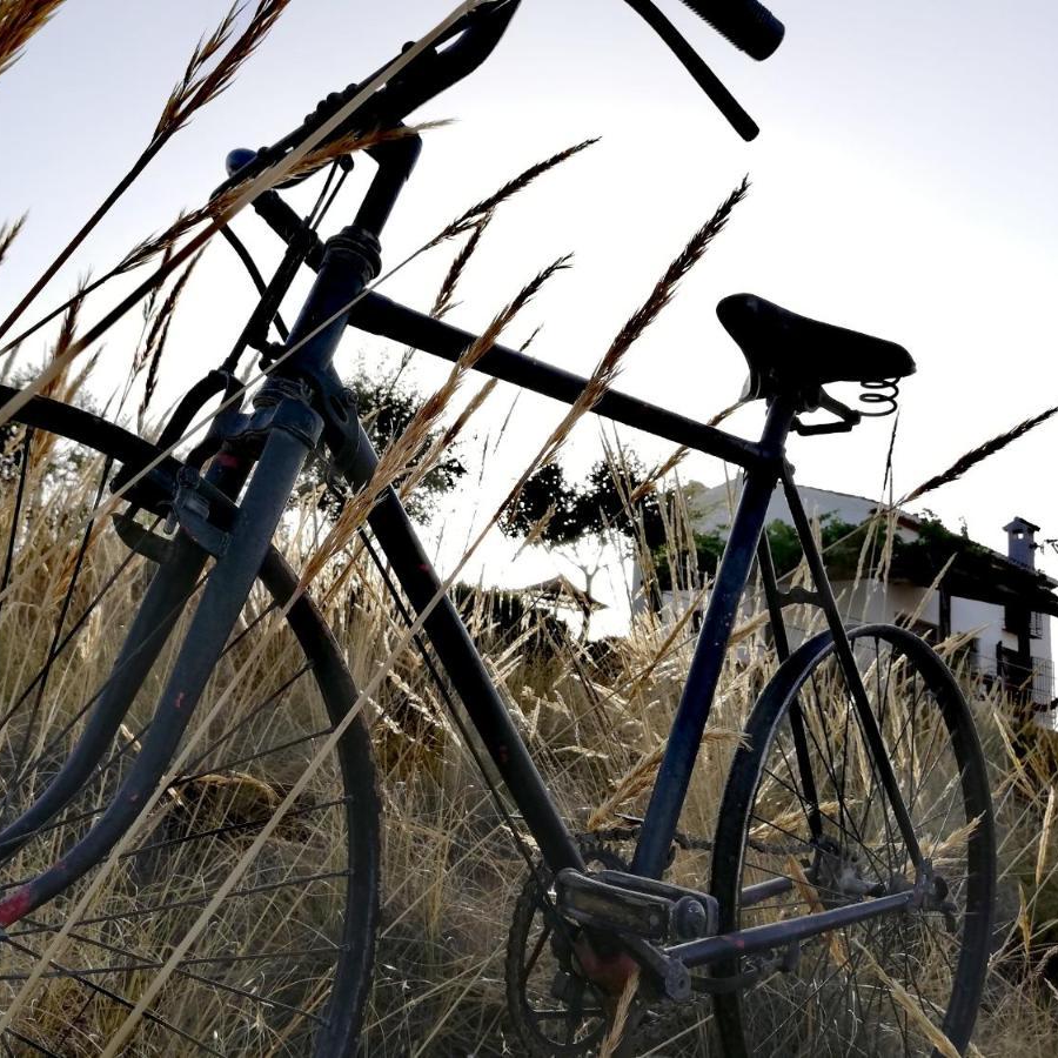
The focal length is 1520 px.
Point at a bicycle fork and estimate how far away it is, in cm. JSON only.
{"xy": [193, 647], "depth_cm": 113.4}
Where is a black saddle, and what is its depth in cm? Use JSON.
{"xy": [805, 350], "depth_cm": 155.6}
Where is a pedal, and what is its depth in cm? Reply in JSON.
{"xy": [637, 905], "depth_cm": 135.0}
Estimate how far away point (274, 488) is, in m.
1.161
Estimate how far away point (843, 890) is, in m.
1.620
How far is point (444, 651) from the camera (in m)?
1.335
